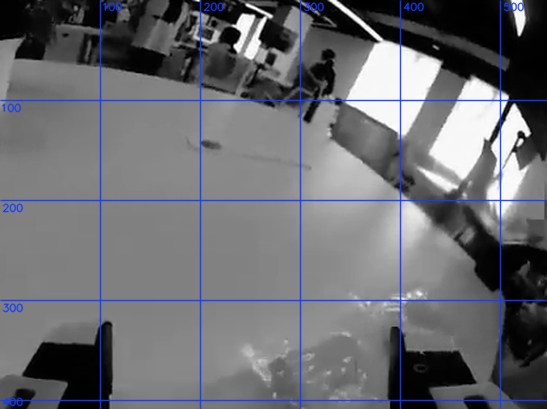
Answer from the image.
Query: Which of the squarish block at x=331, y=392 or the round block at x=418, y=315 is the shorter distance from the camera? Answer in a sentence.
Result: It looks like the squarish block is nearer.
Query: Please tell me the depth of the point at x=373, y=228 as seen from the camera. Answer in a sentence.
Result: The point at x=373, y=228 sits about 50.9 cm away.
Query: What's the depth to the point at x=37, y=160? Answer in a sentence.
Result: I'd estimate 24.0 cm.
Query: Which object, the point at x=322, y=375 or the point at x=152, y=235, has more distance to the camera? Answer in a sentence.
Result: That's the point at x=152, y=235.
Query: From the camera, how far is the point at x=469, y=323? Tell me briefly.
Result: 35.9 cm or so.
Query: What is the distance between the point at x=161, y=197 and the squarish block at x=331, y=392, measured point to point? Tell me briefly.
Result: Approximately 26.3 cm.
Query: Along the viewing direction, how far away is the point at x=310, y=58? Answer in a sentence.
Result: I'd say 619.7 cm.
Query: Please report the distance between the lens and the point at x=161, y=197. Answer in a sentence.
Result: It's roughly 30.2 cm from the lens.
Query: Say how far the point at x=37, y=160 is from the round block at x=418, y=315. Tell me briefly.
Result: Around 46.9 cm.
